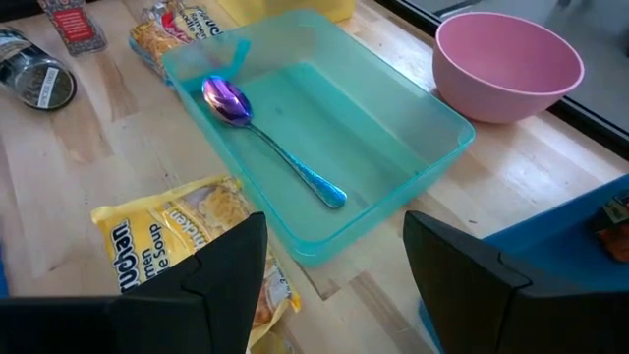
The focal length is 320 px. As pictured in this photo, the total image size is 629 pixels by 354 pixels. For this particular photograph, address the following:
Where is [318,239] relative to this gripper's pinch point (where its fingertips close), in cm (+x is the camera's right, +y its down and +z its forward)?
(-0.5, 3.7, 16.7)

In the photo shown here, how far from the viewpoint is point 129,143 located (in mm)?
330

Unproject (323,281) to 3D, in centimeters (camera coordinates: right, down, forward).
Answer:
(0.9, 8.6, 25.6)

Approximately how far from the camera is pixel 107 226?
24.0cm

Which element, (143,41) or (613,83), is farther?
(613,83)

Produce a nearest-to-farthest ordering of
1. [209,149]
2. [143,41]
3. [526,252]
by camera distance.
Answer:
[526,252], [209,149], [143,41]

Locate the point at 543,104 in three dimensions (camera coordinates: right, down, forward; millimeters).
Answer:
(225, -68, 309)

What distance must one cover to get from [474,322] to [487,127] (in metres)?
0.353

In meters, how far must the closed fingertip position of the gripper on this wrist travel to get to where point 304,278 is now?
0.162

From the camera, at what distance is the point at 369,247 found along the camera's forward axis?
0.275 meters

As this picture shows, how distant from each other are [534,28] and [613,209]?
222 mm

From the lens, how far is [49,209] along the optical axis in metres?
0.281

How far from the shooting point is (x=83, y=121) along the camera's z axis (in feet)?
1.132

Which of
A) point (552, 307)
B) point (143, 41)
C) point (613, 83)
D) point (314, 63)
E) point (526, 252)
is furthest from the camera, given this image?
point (613, 83)

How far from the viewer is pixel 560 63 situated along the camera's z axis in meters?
0.347

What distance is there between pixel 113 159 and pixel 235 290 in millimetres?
306

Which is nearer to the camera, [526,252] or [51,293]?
[51,293]

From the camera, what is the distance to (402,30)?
1.583ft

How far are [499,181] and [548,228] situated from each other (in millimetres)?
67

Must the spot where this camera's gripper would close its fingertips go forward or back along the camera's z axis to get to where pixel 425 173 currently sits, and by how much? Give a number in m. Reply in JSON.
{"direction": "forward", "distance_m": 0.140}

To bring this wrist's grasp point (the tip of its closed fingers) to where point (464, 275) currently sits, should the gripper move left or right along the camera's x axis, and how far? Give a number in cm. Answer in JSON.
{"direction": "right", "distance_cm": 2.4}

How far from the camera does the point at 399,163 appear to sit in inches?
12.98

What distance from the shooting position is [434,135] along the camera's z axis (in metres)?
0.307

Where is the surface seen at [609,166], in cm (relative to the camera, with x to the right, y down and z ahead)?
(32.0, -0.8, 34.1)

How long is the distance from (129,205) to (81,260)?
2.41 inches

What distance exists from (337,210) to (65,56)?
408 millimetres
